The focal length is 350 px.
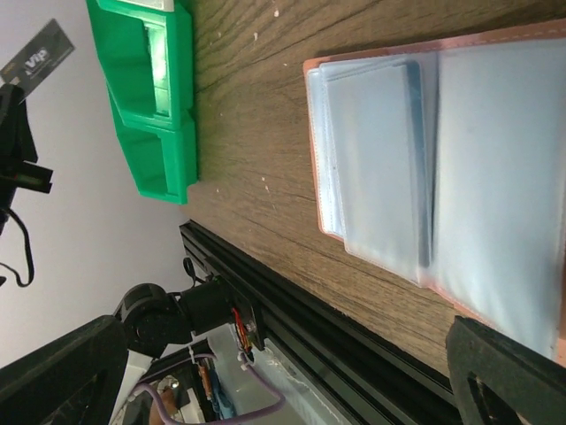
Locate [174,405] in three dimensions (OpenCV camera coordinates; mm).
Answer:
(-428, 772, 1371)

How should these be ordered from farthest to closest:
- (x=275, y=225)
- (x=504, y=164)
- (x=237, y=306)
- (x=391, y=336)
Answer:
(x=237, y=306) > (x=275, y=225) > (x=391, y=336) > (x=504, y=164)

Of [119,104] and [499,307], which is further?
[119,104]

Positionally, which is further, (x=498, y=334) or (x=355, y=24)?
(x=355, y=24)

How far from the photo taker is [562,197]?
0.088m

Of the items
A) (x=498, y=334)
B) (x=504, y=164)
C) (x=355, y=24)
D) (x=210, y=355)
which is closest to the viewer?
(x=498, y=334)

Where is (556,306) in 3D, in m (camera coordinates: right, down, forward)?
(0.077, 0.026, 0.096)

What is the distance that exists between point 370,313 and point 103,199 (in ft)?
2.002

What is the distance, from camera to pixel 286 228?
283mm

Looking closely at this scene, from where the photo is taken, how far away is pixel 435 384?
187 millimetres

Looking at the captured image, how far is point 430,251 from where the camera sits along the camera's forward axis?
0.144 m

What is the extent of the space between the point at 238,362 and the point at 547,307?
1.845 feet

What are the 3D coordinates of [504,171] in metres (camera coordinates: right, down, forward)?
(0.067, -0.012, 0.102)

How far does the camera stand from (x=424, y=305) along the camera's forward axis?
0.171 meters

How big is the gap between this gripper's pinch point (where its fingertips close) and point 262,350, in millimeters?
343

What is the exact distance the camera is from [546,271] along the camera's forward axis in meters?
0.096

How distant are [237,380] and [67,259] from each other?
15.47 inches

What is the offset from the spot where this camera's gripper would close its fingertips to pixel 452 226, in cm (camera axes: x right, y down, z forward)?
(6.3, -2.9, 3.4)

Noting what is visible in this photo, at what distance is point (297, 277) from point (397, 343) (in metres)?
0.110

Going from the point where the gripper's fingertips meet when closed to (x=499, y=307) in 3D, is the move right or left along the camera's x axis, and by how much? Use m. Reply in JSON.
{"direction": "right", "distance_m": 0.072}

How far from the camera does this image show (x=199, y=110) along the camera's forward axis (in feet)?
1.302

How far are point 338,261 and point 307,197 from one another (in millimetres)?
48

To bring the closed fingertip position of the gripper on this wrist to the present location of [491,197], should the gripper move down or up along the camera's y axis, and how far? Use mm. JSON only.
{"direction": "up", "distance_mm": 39}

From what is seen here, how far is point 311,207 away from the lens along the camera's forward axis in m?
0.240

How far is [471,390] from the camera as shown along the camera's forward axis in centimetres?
8.3

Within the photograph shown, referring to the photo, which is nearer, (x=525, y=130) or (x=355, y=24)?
(x=525, y=130)
